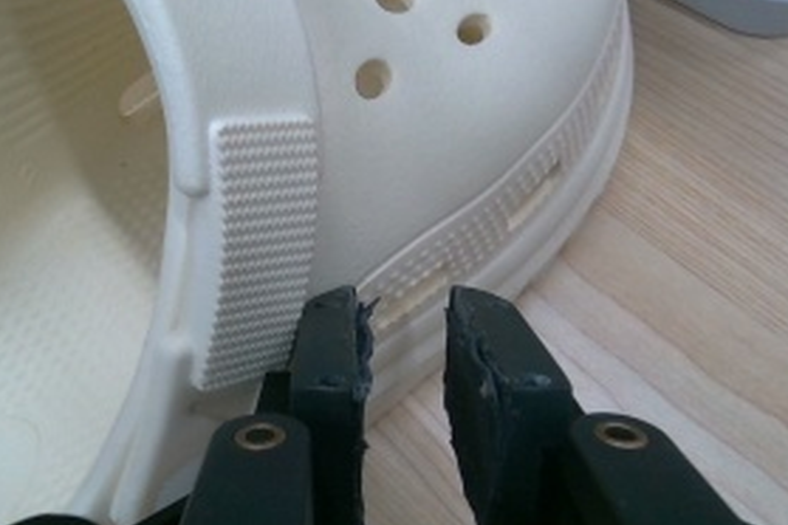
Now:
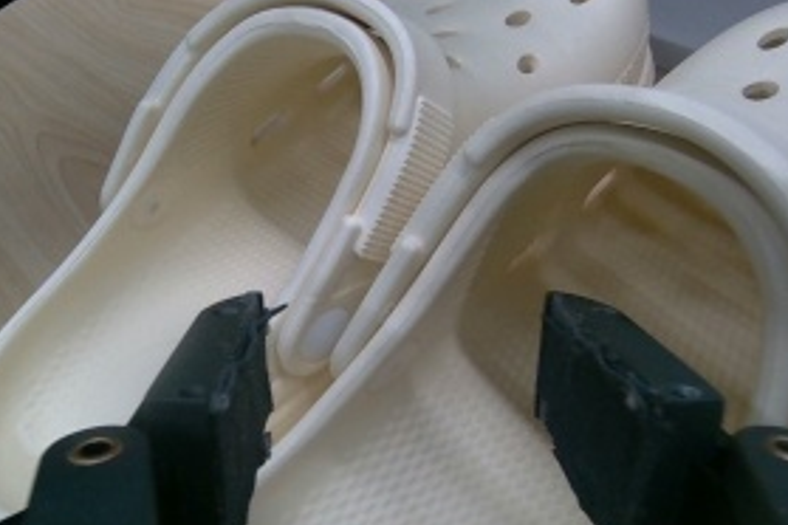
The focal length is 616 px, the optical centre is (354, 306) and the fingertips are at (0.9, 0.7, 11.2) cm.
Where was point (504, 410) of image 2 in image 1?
[123, 261]
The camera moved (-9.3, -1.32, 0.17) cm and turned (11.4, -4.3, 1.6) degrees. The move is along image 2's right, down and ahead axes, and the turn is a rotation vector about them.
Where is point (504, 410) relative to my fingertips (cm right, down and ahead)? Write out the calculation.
In image 1: (123, 261)
Lens distortion: small
Without the rotation = (123, 261) rotated by (-11.4, 4.3, -1.6) degrees = (174, 389)
Shift in x = 174 - 504 = -330 px
Pixels from centre = 174 - 354 = -180 px
Depth = (focal length × move right - pixels from centre × move ahead) / shift = (616 × (-9.3) - (-180) × 0.17) / (-330) = (-5728.8 - (-30.6)) / (-330) = -5698.2 / (-330) = 17.3 cm
Right of the camera = (x - centre x) × depth / focal length = (504 - 354) × 17.3 / 616 = 4.2 cm
Down from the camera = (y - centre y) × depth / focal length = (410 - 306) × 17.3 / 616 = 2.9 cm
Offset = (right, down, depth) - fingertips = (4.2, 2.9, 17.3) - (0.9, 0.7, 11.2) = (3.3, 2.2, 6.1) cm
Between the fingers? no
